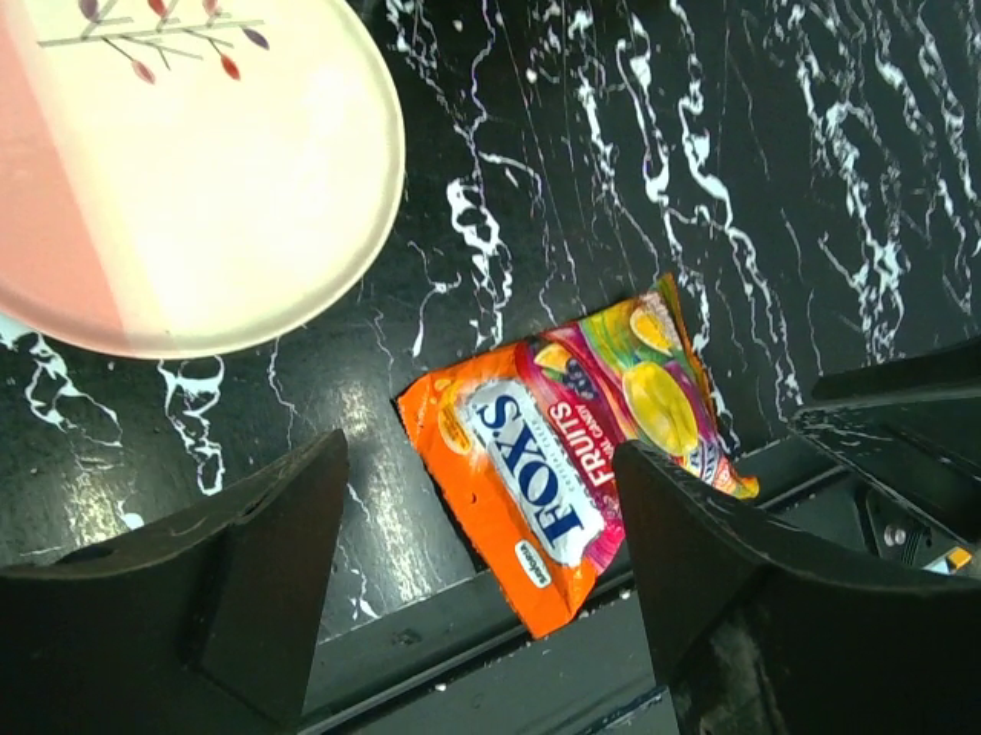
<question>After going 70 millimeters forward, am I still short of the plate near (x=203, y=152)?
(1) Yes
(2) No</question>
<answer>1</answer>
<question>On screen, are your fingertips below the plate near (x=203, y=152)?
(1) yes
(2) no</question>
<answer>1</answer>
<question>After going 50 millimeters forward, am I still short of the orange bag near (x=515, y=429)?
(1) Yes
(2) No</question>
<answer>1</answer>
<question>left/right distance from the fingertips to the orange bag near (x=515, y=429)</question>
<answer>right: 0.012 meters</answer>
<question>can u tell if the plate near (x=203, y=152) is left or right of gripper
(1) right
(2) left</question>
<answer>2</answer>
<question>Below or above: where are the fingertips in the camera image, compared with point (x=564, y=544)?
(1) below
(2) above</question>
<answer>2</answer>
